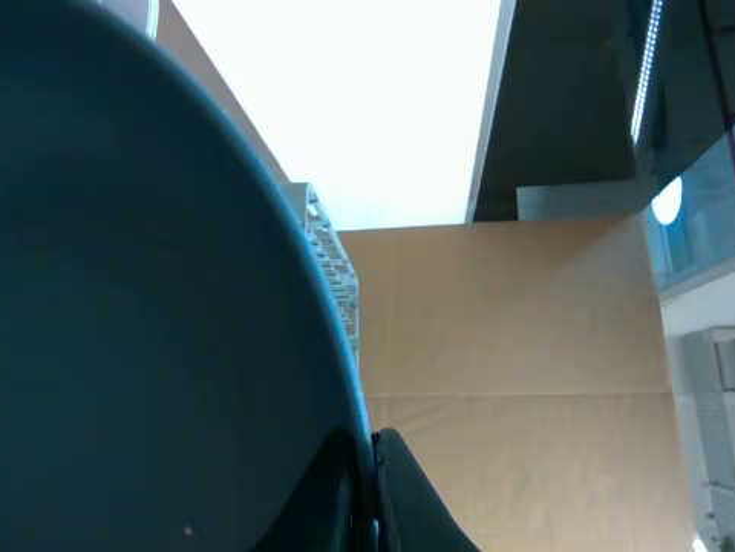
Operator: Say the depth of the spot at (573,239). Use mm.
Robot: Around 1129 mm.
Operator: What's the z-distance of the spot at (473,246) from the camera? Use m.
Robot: Around 1.165 m.
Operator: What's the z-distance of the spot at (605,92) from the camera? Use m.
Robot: Around 1.733 m.
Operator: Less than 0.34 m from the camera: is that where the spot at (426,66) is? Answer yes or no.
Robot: No.
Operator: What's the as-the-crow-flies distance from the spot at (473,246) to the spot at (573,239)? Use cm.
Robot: Around 22.0 cm.
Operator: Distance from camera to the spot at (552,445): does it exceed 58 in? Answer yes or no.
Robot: No.
